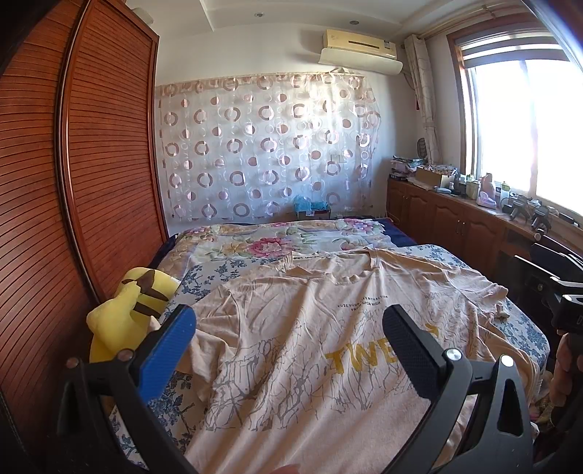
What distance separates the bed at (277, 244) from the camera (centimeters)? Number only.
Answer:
127.8
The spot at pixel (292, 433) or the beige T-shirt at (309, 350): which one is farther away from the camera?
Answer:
beige T-shirt at (309, 350)
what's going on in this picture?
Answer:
a beige t-shirt is spread out on a bed in a bedroom, with blue-padded gripper fingers in the foreground and a yellow plush toy off to the left.
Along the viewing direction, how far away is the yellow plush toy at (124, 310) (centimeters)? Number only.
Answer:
40.1
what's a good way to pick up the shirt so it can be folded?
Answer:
pinch it by the shoulders and lift gently
